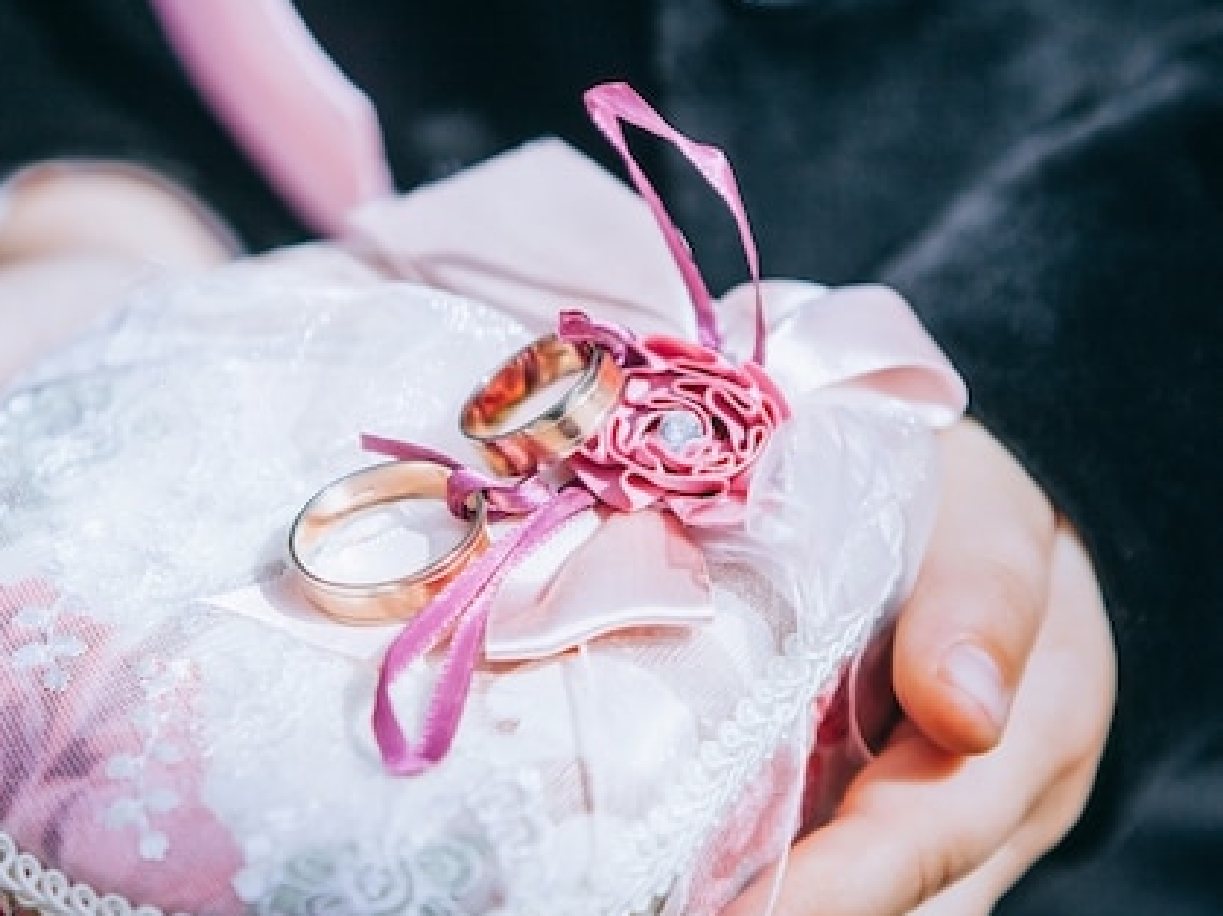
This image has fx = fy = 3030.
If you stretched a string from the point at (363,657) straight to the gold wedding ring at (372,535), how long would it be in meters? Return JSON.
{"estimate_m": 0.021}
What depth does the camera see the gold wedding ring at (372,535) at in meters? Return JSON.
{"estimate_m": 0.308}
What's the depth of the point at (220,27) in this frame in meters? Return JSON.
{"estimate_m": 0.384}
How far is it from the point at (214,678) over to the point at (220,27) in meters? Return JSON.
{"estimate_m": 0.123}
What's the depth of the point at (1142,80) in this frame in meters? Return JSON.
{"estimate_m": 0.354}
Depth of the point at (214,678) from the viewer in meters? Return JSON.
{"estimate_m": 0.291}
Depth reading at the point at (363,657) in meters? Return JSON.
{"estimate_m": 0.291}
